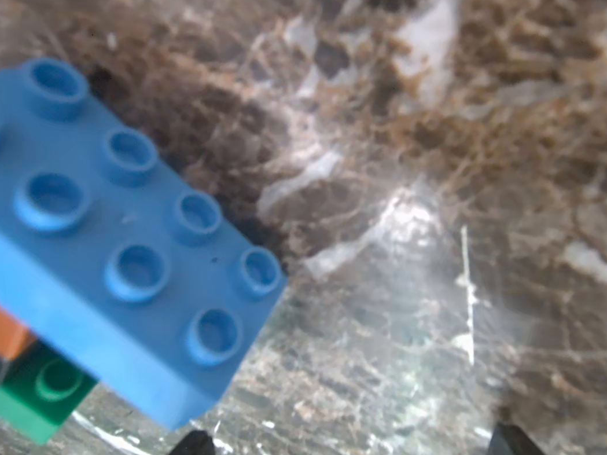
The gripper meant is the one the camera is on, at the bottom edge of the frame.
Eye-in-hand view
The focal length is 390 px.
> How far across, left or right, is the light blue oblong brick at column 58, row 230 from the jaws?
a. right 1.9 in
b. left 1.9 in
b
